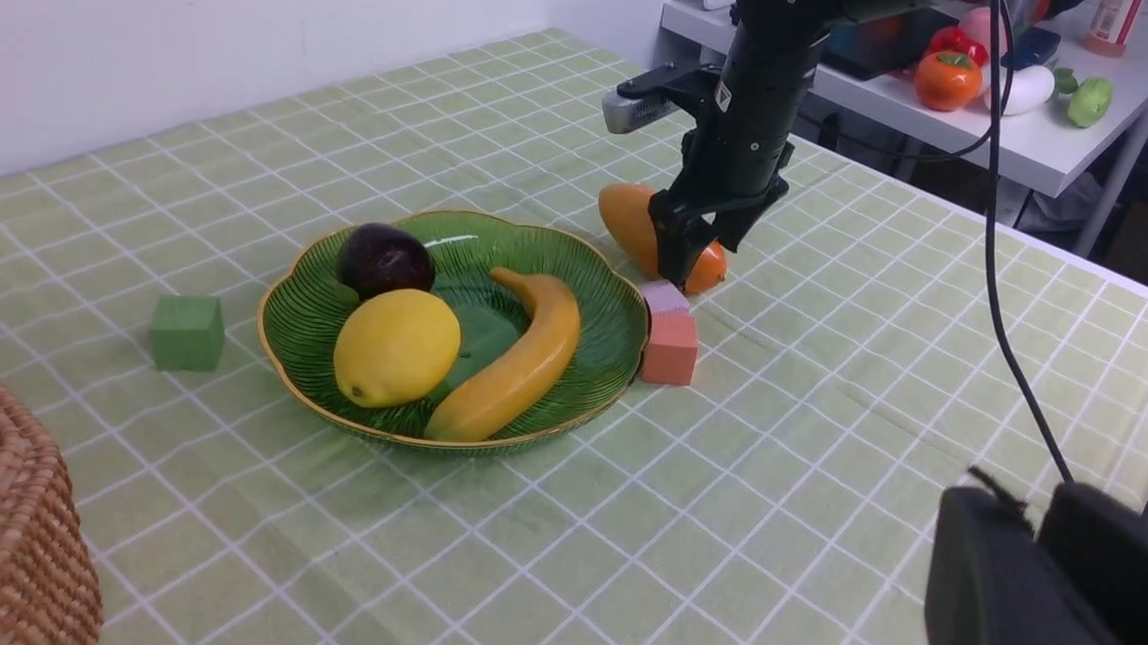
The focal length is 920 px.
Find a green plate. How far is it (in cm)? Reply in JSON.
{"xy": [476, 242], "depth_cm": 68.2}
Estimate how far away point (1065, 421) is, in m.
0.703
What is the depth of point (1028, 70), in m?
1.194
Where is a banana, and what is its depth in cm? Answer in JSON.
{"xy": [495, 396], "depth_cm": 55.2}
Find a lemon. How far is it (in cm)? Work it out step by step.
Location: (398, 339)
Edge pixels: (333, 363), (459, 332)
Size in the image = sqrt((459 - 333)**2 + (363 - 332)**2) = 130 px
True size ~ 7.6 cm
Distance from the camera = focal length * true size / size in the image = 920 * 7.6 / 130 = 53.8 cm
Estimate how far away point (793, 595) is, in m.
0.543
